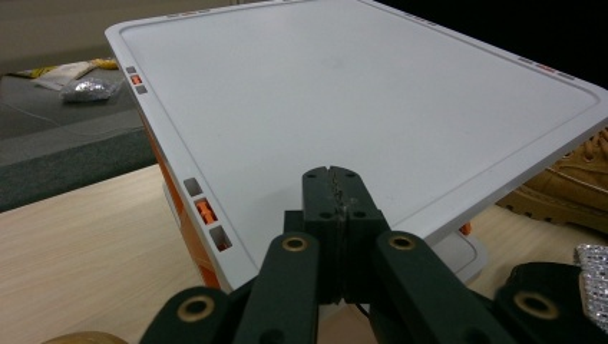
Point to a white lid.
(323, 92)
Judge whether the spot at (128, 13) lies more than 500 millimeters away from the camera. Reply YES or NO.
YES
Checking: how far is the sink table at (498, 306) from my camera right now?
I'd need a view that shows the sink table, and this one doesn't.
